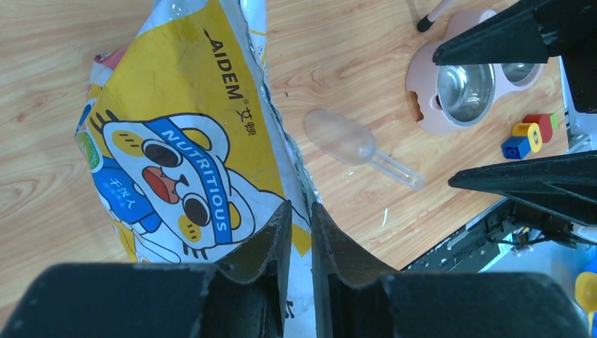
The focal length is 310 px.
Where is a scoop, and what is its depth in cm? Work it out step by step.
Position in the image: (338, 136)
Edge pixels: (359, 164), (373, 134)
Apparent size = √((373 − 359)² + (164 − 134)²) = 33 px
Real size ≈ 4.9 cm
Distance from the camera = focal length × real size / apparent size = 310 × 4.9 / 33 = 46.0 cm
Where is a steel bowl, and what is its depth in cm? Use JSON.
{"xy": [465, 81], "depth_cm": 53.3}
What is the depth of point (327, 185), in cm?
46.8
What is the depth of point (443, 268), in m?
0.599
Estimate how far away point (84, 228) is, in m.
0.347
